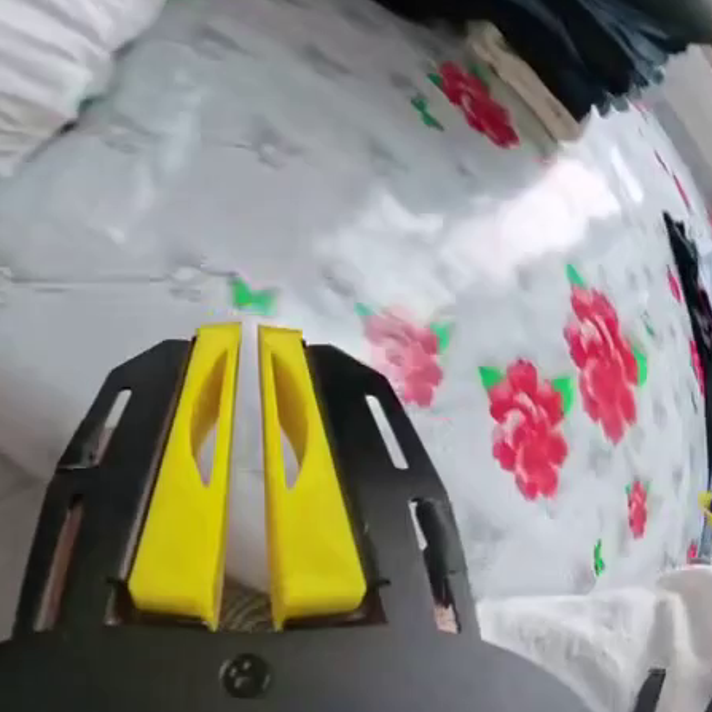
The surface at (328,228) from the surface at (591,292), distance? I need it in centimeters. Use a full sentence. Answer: As the crow flies, the surface at (328,228) to the surface at (591,292) is 50.3 cm.
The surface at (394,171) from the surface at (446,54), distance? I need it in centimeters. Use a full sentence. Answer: As the crow flies, the surface at (394,171) to the surface at (446,54) is 36.7 cm.
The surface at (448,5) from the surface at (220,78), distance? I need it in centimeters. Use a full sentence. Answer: As the crow flies, the surface at (448,5) to the surface at (220,78) is 48.7 cm.
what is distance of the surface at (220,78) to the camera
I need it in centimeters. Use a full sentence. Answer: From the lens, the surface at (220,78) is about 37.6 cm away.
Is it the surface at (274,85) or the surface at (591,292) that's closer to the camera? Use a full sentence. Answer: Of the surface at (591,292) and the surface at (274,85), the one nearer the lens is the surface at (274,85).
